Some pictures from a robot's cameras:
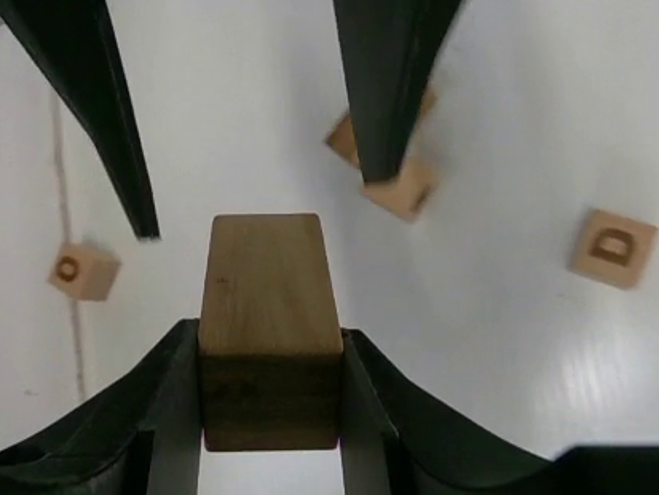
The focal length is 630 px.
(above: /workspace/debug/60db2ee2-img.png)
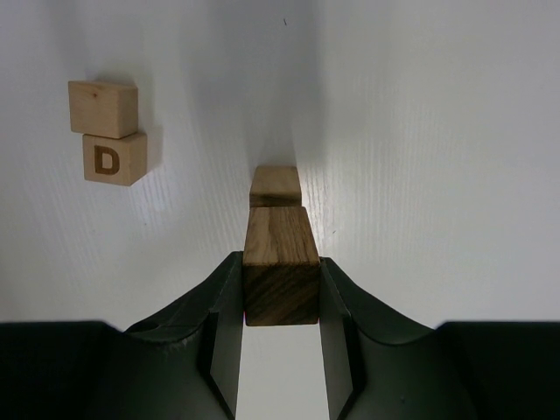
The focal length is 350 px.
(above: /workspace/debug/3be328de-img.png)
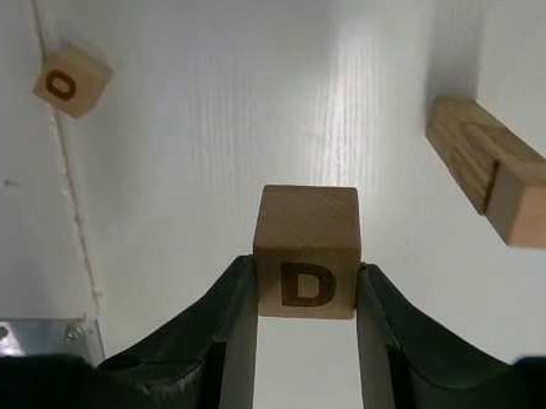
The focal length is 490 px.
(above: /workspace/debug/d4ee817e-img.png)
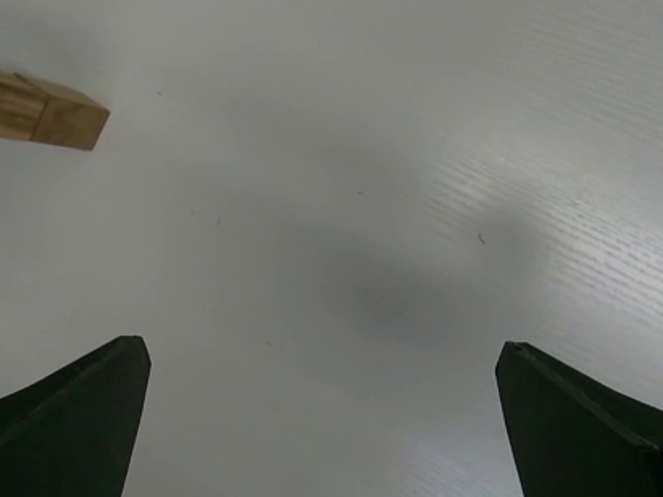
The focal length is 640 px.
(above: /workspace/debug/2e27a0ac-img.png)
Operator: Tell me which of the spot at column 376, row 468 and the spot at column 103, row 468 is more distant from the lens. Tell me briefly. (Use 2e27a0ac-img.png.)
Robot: It's the spot at column 376, row 468.
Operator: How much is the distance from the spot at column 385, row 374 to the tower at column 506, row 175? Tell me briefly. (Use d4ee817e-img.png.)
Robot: My estimate is 15.1 cm.
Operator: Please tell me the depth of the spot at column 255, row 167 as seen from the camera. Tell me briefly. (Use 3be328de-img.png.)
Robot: Roughly 24.6 cm from the viewpoint.
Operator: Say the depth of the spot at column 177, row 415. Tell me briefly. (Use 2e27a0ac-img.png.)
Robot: The camera is 41.3 cm from the spot at column 177, row 415.
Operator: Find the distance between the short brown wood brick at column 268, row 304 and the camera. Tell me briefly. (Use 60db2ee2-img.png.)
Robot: Depth: 13.7 cm.
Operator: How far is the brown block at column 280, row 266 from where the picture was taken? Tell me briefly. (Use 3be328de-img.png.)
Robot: Roughly 12.8 cm from the viewpoint.
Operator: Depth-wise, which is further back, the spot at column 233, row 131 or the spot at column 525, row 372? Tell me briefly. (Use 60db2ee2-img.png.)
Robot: The spot at column 233, row 131 is further.
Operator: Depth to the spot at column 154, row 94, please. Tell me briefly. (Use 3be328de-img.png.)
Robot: I'd say 22.7 cm.
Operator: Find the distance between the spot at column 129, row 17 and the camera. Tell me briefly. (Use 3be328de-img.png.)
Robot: Somewhere near 21.0 cm.
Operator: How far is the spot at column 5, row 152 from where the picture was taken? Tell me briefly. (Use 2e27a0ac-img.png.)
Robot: I'd say 43.7 cm.
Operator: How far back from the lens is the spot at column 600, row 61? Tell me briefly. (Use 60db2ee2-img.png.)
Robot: Its depth is about 34.1 cm.
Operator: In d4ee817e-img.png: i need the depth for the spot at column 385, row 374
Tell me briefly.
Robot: Its depth is about 8.6 cm.
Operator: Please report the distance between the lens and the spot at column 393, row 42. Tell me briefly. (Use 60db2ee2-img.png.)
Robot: Depth: 14.4 cm.
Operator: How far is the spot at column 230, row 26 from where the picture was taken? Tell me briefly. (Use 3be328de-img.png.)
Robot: Roughly 21.3 cm from the viewpoint.
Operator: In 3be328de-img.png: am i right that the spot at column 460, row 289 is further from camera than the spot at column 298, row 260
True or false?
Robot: True
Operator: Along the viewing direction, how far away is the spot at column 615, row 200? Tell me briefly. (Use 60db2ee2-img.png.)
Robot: I'd say 33.0 cm.
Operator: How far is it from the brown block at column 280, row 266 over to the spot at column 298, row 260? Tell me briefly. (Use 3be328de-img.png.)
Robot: Estimated: 0.7 cm.
